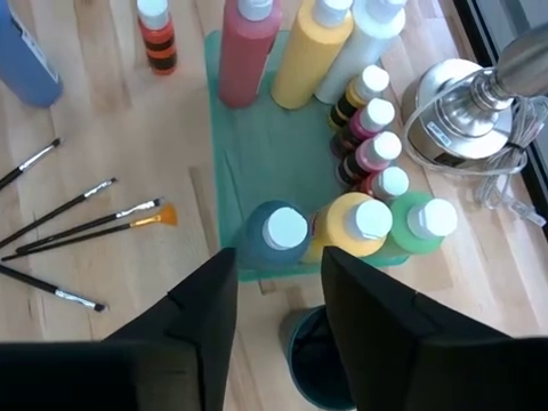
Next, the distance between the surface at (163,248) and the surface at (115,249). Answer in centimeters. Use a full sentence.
The straight-line distance between the surface at (163,248) and the surface at (115,249) is 4.9cm.
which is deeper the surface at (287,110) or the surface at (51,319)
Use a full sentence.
Between the surface at (51,319) and the surface at (287,110), the one that lies farther from the camera is the surface at (287,110).
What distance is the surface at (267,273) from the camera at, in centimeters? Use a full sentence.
Along the camera's viewing axis, the surface at (267,273) is 39.6cm out.
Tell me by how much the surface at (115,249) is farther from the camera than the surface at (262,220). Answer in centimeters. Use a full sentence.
The distance from the camera to the surface at (115,249) exceeds that to the surface at (262,220) by 12.1cm.
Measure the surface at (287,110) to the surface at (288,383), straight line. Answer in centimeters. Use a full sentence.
The 3D distance between the surface at (287,110) and the surface at (288,383) comes to 30.4cm.
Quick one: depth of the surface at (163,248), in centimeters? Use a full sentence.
From the lens, the surface at (163,248) is about 38.8cm away.
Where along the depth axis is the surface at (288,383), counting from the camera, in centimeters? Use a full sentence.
The distance between the camera and the surface at (288,383) comes out to 38.6cm.
